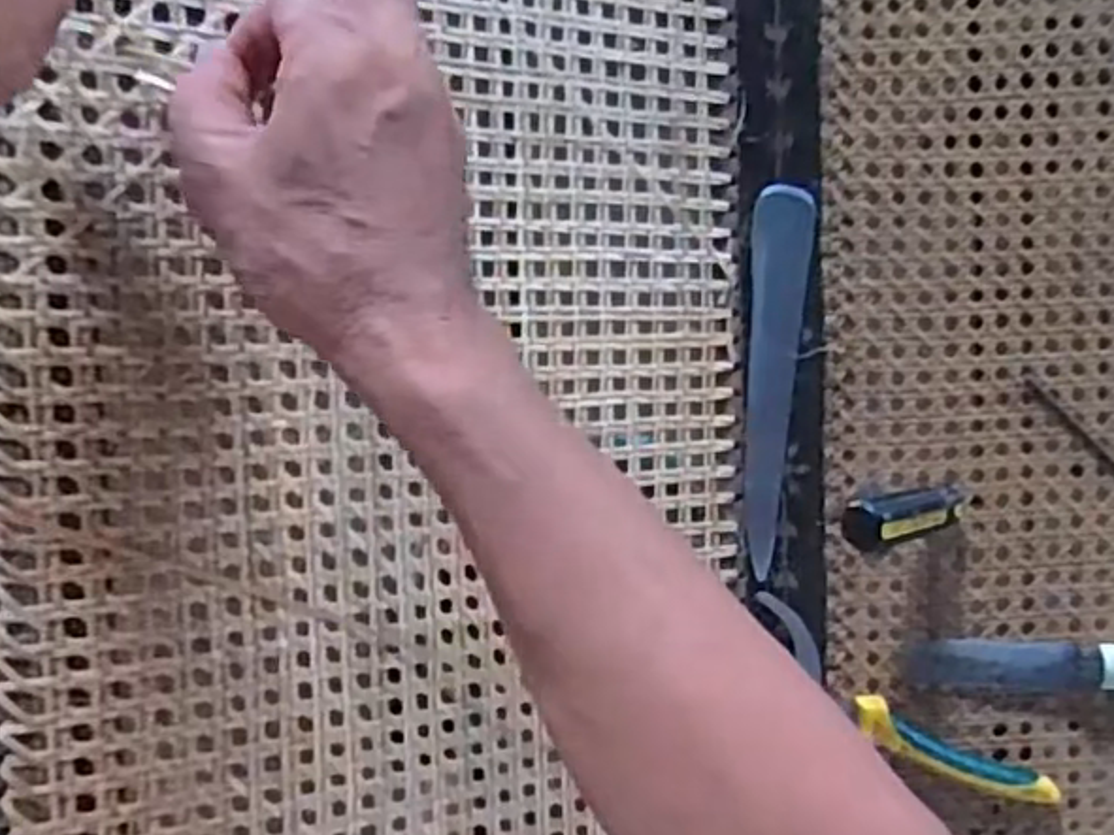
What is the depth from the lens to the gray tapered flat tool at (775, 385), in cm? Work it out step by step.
Edge pixels: (790, 185), (750, 579)
Real span parallel to the image plane ≈ 19.0 cm
Span in pixels = √((790 − 750)² + (579 − 185)²) = 396 px
Focal length ≈ 1060 px
Depth = focal length × real span ÷ span in pixels = 1060 × 19.0 ÷ 396 = 50.9 cm
